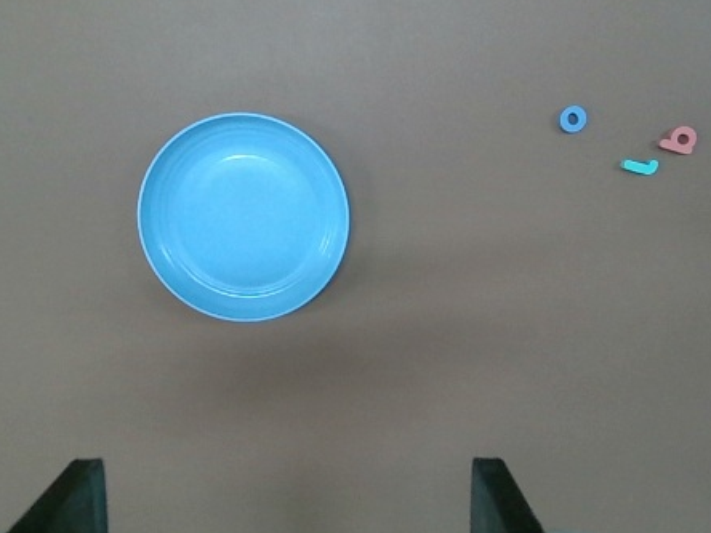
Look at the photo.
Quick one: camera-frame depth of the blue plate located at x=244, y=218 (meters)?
About 0.590 meters.
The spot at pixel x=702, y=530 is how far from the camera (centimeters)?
About 70.0 centimeters.
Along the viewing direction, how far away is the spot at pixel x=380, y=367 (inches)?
About 25.1 inches.
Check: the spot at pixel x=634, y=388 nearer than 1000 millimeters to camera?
Yes.
